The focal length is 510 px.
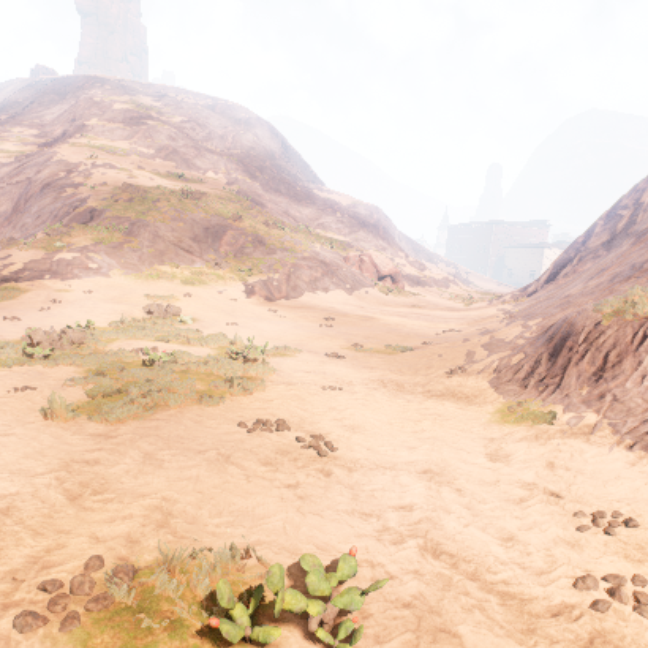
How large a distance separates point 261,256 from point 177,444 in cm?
2541

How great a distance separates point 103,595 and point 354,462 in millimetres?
3766

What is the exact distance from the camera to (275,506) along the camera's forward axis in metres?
5.51

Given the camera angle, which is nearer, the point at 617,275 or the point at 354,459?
the point at 354,459

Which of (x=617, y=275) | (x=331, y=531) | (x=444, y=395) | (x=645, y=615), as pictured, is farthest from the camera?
(x=617, y=275)

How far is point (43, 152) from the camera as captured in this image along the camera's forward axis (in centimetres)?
4473

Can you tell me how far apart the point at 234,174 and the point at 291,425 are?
52367 millimetres

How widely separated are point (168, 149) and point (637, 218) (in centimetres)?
4457

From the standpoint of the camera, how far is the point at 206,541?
4.76 m

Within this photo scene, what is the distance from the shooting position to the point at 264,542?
4.81 m

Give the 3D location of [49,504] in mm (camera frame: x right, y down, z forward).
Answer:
(-2879, 1914, 5231)

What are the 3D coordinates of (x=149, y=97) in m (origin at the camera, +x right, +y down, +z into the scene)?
(-24.18, -31.17, 72.44)

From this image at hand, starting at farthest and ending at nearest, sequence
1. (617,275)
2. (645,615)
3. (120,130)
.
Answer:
(120,130) → (617,275) → (645,615)

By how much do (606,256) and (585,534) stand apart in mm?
22151

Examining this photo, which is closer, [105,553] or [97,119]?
[105,553]

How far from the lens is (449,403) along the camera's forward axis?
10.2m

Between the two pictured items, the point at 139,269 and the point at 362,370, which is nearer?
the point at 362,370

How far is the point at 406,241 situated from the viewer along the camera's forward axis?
7351cm

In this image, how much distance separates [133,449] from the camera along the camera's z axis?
22.2 feet

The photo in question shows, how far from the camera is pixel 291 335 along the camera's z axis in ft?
57.5

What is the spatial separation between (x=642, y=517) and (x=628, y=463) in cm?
122

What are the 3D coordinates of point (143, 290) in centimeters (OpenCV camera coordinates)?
(-796, -142, 2248)

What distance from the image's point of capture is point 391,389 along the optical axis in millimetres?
11181
